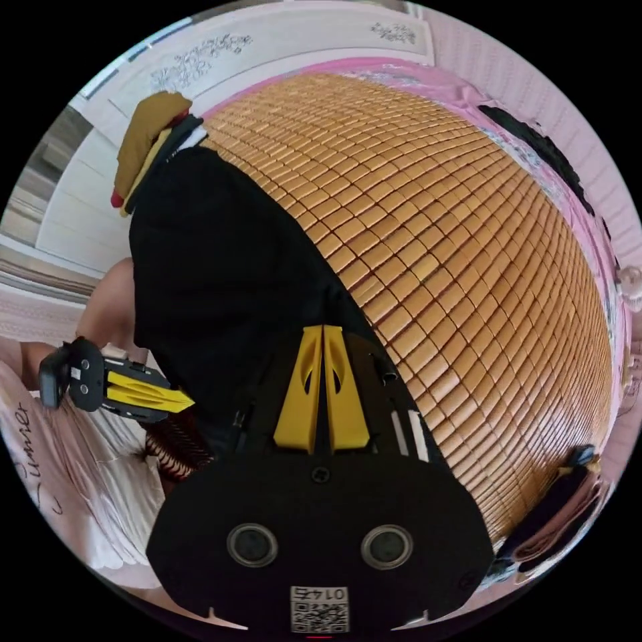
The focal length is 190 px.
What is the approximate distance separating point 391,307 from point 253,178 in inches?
12.26

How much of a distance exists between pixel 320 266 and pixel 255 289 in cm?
8.4

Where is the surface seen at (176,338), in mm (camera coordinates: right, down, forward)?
(-211, 16, 226)

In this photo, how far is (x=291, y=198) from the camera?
0.778 ft

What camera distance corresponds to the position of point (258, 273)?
0.716 ft

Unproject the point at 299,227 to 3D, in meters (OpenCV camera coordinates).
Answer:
(-0.029, -0.132, 0.228)

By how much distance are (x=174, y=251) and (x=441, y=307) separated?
0.398m

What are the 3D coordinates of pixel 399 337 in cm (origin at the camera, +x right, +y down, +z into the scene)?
(9.0, 1.2, 20.6)

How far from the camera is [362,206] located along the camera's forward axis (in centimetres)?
22.7

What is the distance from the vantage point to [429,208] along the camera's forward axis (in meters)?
0.215

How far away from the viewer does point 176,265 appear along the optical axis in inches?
9.06

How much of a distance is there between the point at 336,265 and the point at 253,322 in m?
0.121

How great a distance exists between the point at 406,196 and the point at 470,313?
0.615ft

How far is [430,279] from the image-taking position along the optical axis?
209 mm

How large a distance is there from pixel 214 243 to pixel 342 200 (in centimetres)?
19.2

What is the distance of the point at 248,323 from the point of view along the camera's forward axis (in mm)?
218

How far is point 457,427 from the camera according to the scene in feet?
0.622

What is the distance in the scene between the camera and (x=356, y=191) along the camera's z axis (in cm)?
22.9
